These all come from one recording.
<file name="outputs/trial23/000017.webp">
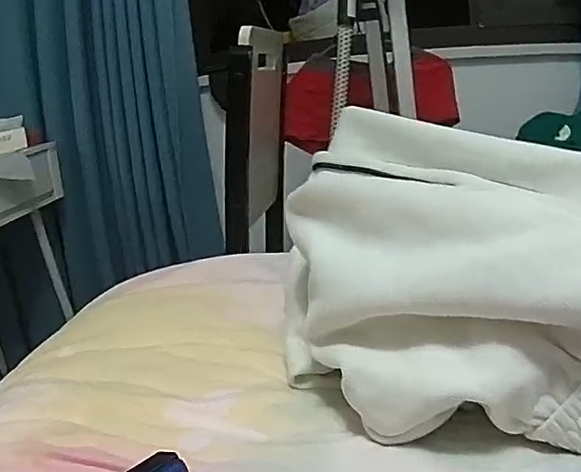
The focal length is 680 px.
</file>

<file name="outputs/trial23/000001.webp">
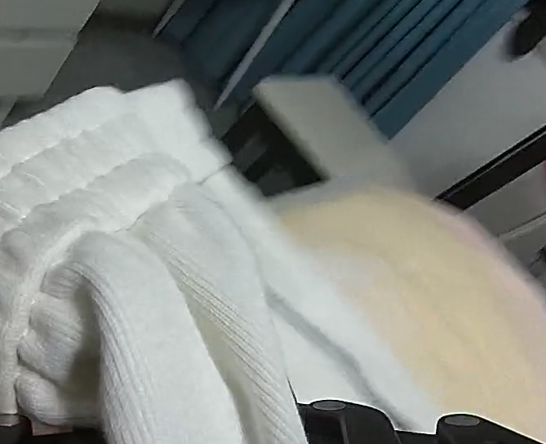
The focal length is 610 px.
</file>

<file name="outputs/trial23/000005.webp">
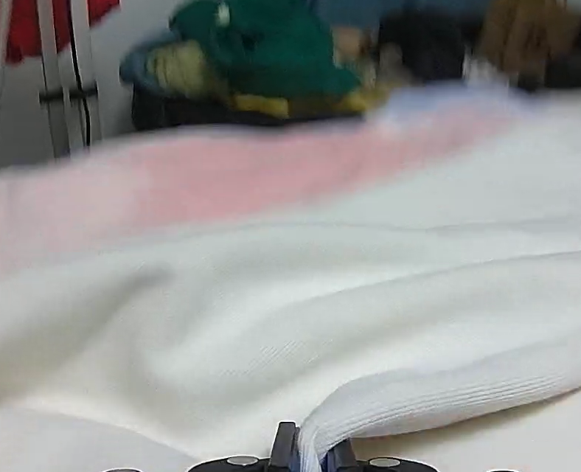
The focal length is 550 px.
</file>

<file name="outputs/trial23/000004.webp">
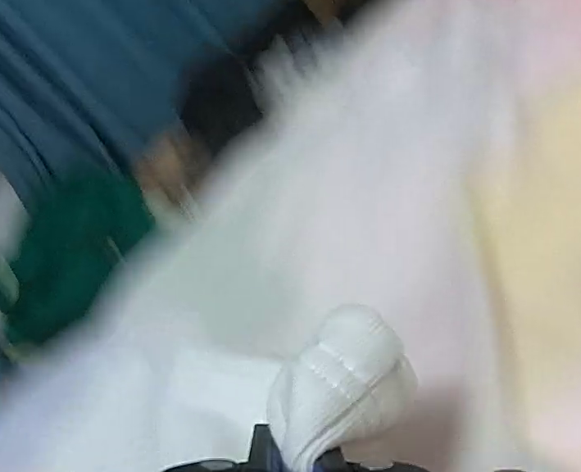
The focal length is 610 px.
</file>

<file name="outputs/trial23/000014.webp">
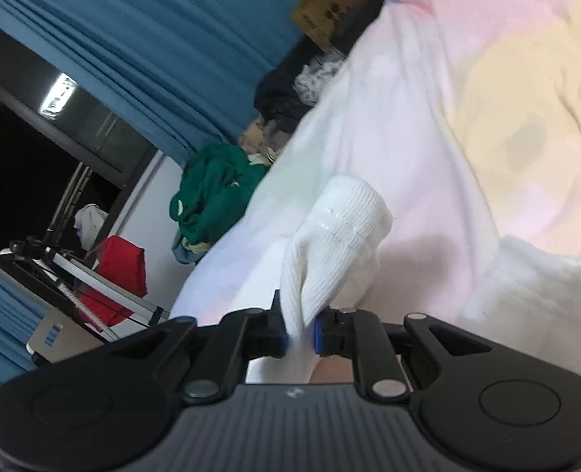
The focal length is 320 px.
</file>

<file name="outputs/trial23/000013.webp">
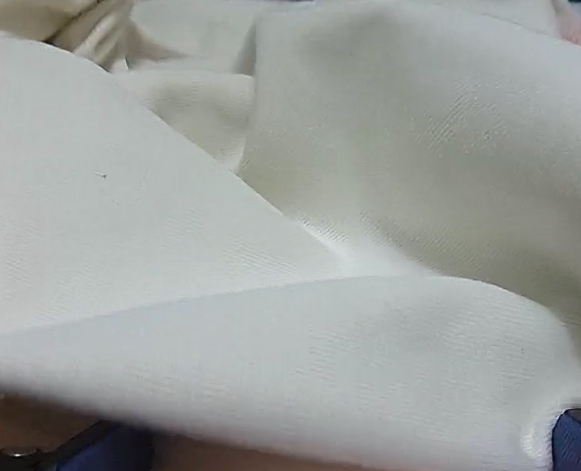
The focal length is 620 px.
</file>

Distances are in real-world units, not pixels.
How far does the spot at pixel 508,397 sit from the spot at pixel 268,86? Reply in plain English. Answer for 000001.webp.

I'd say 0.87 metres.

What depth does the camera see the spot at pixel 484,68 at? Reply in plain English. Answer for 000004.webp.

Maybe 0.36 metres.

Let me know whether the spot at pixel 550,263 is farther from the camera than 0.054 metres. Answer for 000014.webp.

Yes

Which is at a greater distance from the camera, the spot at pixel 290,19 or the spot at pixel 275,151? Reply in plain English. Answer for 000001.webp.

Probably the spot at pixel 290,19.

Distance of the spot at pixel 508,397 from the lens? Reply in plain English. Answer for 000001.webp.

Roughly 0.45 metres from the viewpoint.

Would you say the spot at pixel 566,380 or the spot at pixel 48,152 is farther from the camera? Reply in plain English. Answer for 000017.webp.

The spot at pixel 48,152, by depth.

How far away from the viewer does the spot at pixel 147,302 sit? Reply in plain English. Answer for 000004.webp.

Depth: 0.43 metres.

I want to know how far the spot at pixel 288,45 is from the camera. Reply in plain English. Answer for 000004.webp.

It's 1.57 metres away.

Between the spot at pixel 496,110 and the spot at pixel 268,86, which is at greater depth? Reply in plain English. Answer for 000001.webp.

The farther one is the spot at pixel 496,110.

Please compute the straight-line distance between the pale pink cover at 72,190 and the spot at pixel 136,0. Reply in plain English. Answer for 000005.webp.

Roughly 1.26 metres in a straight line.

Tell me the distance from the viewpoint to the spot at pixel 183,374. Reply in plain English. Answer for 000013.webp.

That's 0.11 metres.

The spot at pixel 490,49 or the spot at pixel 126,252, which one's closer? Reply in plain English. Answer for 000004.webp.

The spot at pixel 490,49 is closer.

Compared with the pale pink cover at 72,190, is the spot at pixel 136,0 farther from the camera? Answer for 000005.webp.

Yes

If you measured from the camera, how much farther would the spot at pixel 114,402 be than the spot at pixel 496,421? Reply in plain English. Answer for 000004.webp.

The spot at pixel 114,402 is 0.17 metres farther back.

